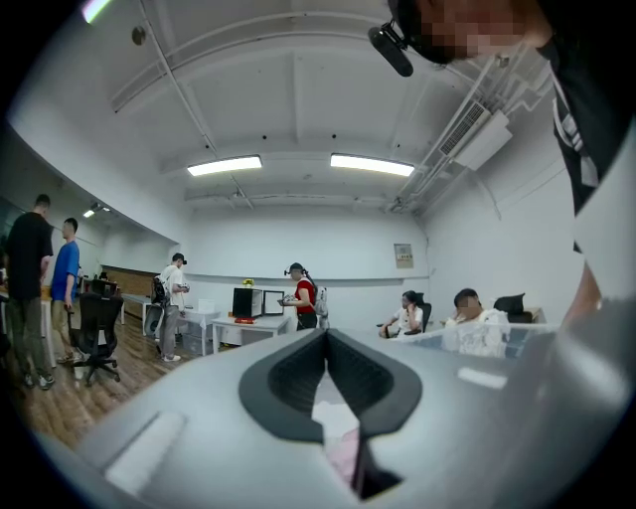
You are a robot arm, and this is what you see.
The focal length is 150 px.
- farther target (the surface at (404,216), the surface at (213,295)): the surface at (404,216)
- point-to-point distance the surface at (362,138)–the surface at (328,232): 1.76 metres
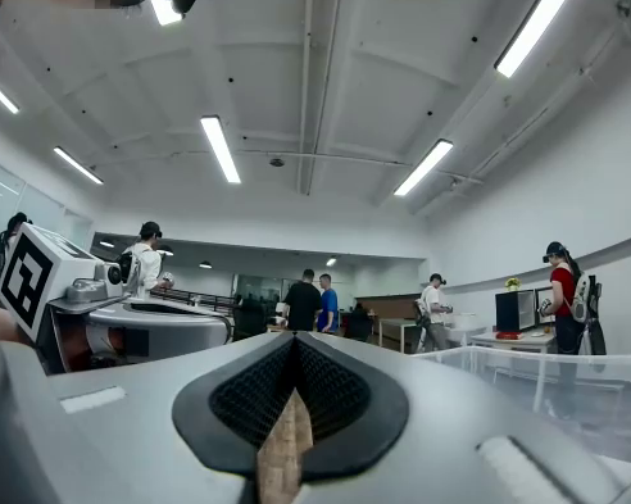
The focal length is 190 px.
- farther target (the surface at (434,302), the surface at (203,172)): the surface at (203,172)
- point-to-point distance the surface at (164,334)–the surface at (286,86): 2.62 metres
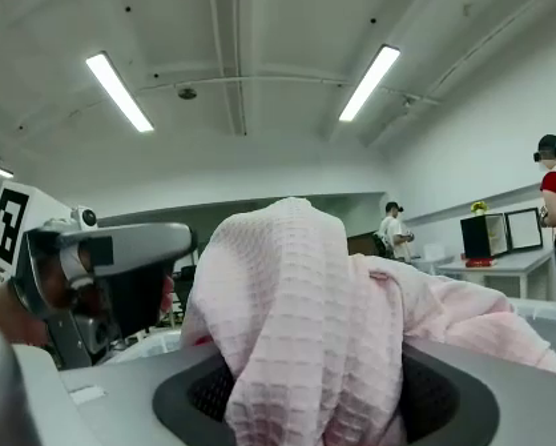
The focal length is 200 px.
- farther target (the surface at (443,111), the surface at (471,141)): the surface at (443,111)
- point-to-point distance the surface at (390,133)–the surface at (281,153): 2.04 metres
